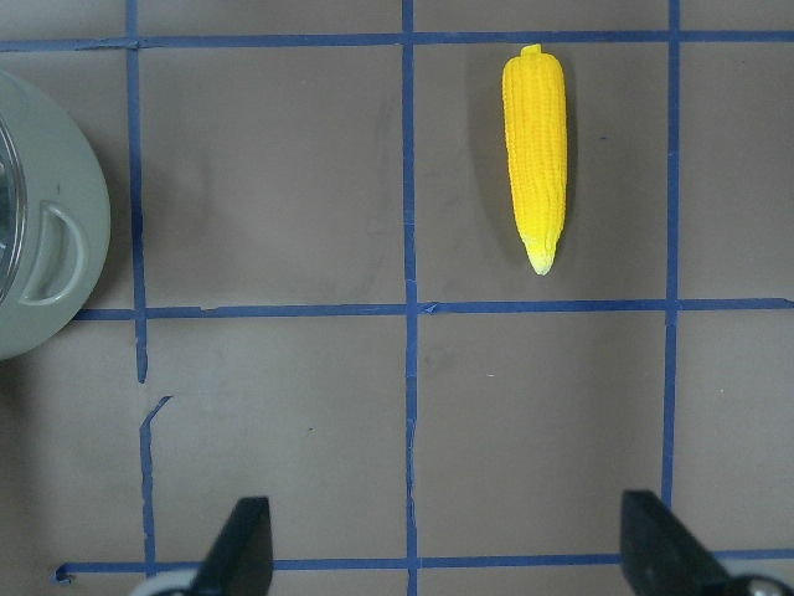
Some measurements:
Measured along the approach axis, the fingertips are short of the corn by 13.0 in.
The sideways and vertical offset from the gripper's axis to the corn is 3.8 in to the right and 5.7 in up.
